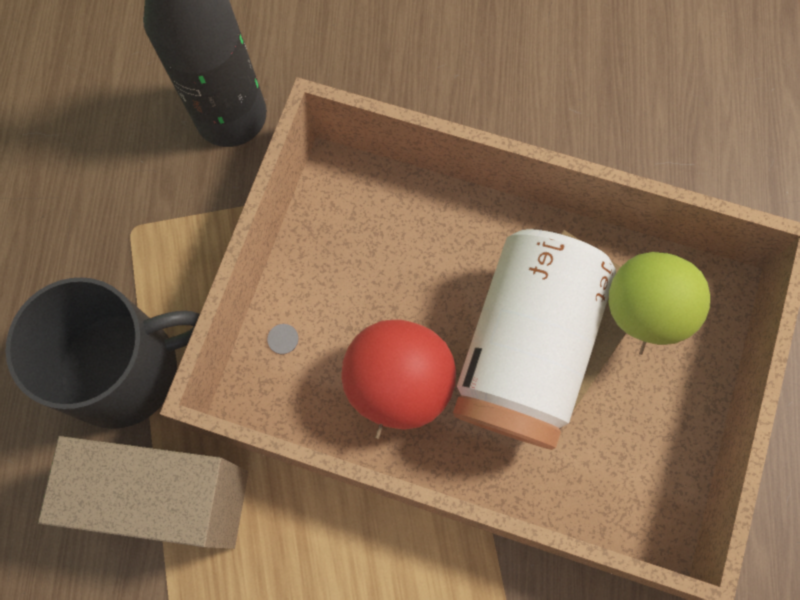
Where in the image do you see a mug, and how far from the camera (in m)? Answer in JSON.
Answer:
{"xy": [93, 351], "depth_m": 0.678}

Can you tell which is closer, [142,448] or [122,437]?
[142,448]

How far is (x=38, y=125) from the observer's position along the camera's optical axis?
73.9cm

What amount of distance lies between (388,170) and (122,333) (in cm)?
24.0

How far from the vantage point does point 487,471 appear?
0.647 m

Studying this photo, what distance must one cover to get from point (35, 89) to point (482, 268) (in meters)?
0.400

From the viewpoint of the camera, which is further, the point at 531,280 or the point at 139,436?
the point at 139,436

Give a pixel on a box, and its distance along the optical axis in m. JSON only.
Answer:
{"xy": [144, 493], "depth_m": 0.560}

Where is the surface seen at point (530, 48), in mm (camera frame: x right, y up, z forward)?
(108, 208, 746)

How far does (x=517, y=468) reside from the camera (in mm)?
647

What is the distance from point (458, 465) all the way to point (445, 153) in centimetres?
23.0

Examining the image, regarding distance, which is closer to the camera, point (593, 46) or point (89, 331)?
point (89, 331)

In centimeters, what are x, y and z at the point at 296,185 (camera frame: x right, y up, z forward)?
(-8.2, 9.0, 71.1)

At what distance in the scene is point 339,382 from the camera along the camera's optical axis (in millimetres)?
668

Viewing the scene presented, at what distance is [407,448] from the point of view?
2.142 ft

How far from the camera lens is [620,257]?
689mm

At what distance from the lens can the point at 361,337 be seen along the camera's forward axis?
24.10 inches

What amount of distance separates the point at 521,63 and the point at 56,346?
42.8 centimetres

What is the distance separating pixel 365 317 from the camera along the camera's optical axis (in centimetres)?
68.1
